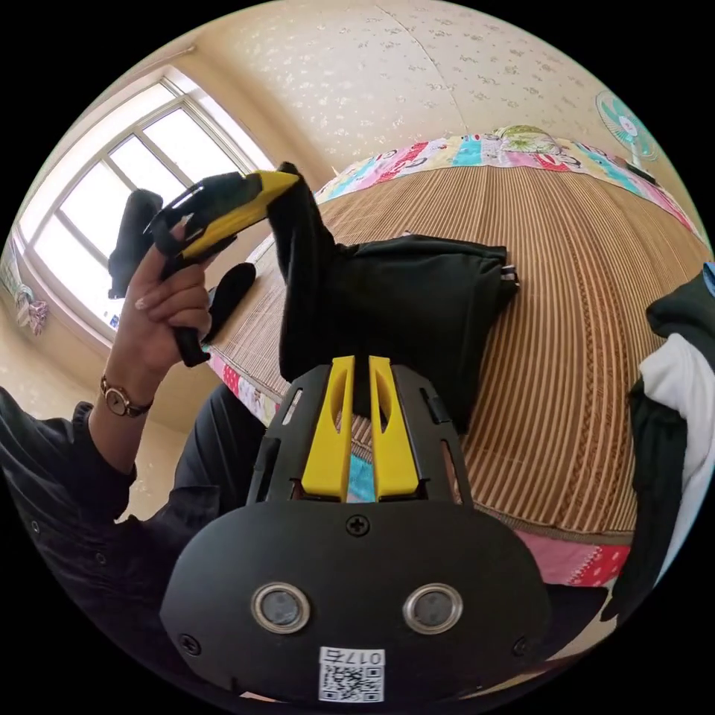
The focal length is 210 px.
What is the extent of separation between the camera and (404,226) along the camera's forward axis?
39.6 centimetres

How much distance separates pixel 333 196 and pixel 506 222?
35.78 inches

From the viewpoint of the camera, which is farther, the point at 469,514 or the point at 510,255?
the point at 510,255

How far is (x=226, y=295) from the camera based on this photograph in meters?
0.61

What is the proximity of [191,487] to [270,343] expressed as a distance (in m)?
0.36

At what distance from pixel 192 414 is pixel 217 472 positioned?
1373 millimetres

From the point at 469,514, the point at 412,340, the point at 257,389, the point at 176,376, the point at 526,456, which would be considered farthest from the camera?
the point at 176,376

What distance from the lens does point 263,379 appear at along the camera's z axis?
0.35 meters

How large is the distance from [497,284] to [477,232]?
0.17m

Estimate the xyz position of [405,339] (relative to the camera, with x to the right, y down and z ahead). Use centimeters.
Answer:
(5.1, -2.8, 22.6)

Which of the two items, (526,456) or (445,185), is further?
(445,185)

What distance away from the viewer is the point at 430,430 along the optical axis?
75mm

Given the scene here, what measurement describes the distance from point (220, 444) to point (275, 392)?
0.714 feet

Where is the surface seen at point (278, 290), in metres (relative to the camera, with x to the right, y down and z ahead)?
(-0.221, -0.202, 0.524)

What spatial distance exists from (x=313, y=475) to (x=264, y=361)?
35.8 centimetres

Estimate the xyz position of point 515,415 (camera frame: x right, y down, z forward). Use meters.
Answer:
(0.140, 0.045, 0.154)

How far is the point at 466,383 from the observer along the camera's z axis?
17.7 cm

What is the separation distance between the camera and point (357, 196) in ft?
2.22

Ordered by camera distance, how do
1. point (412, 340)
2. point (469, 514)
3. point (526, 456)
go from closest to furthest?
point (469, 514), point (526, 456), point (412, 340)

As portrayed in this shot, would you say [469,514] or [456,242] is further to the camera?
[456,242]

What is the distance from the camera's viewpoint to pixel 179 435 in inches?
46.63

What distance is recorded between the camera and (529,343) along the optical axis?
0.17 meters

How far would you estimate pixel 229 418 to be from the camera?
40.8 cm
